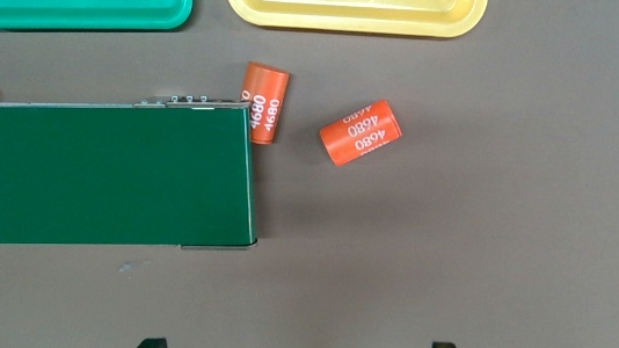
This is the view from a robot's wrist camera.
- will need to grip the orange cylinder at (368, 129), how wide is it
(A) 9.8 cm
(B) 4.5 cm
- (B) 4.5 cm
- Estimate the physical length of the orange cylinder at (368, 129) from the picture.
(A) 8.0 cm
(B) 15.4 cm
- (A) 8.0 cm
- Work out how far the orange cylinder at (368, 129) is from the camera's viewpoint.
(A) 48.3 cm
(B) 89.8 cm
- (A) 48.3 cm
